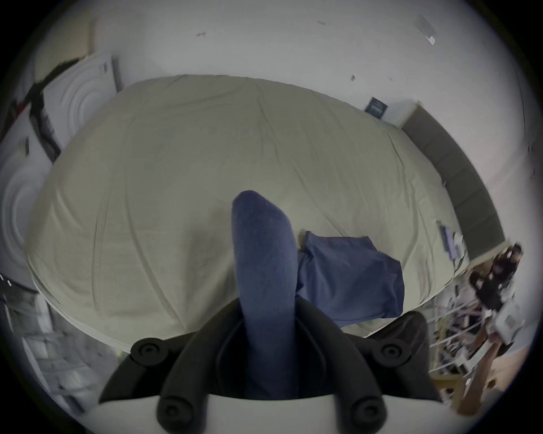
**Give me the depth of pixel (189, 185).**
roughly 29.8 centimeters

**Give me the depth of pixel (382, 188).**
roughly 41.3 centimeters

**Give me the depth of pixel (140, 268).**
roughly 20.7 centimeters

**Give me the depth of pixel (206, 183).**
roughly 30.7 centimeters

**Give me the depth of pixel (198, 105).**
roughly 45.2 centimeters

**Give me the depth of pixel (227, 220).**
roughly 28.0 centimeters

